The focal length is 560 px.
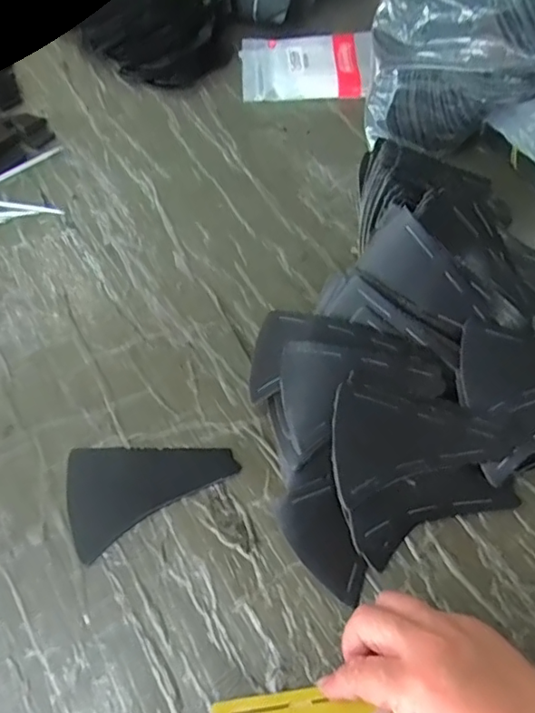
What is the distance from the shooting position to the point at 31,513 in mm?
400

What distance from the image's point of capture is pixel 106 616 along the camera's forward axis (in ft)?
1.190

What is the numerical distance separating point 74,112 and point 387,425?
1.697 feet

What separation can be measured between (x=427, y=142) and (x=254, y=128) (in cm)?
19.3

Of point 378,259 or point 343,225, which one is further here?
point 343,225

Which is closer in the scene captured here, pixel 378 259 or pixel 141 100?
pixel 378 259

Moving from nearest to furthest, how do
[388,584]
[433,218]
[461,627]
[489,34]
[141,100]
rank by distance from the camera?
[461,627] → [388,584] → [433,218] → [489,34] → [141,100]

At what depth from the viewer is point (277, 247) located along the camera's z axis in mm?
545

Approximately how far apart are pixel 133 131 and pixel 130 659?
0.535 meters

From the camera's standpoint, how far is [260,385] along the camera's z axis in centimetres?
42.8

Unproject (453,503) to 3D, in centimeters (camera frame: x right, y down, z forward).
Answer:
(13.3, 10.5, 39.9)

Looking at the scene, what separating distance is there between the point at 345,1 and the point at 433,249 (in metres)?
0.603

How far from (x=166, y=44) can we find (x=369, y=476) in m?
0.599

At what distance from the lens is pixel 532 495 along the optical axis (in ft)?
1.337

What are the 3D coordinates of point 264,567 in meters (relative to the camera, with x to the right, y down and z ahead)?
(-0.002, 0.143, 0.380)

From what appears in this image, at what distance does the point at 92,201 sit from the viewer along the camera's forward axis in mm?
570

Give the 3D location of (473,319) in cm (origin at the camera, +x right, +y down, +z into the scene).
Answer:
(15.9, -2.8, 43.1)

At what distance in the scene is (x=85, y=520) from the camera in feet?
1.305

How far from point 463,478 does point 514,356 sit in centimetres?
10.0

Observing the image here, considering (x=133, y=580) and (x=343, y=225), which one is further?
(x=343, y=225)

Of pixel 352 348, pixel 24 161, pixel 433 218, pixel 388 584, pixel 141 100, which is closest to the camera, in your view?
pixel 388 584

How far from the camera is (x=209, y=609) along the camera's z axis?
0.366m

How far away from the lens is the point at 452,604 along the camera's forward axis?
1.196 ft
